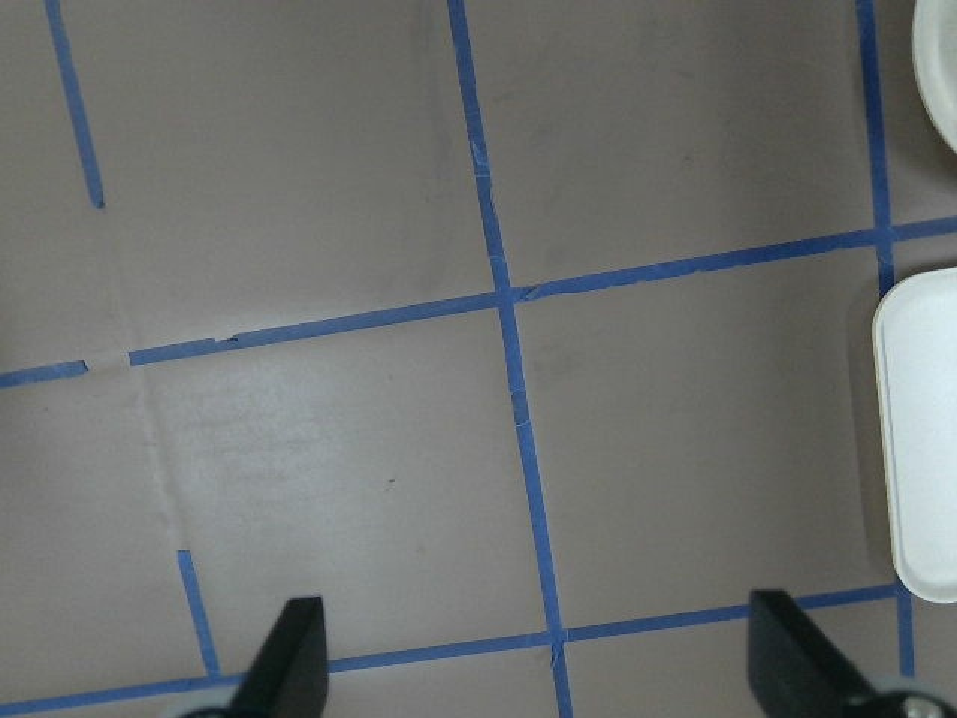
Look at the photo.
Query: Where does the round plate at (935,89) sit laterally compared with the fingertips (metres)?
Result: Right 0.251 metres
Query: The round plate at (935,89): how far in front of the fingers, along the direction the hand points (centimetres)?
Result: 26.4 centimetres
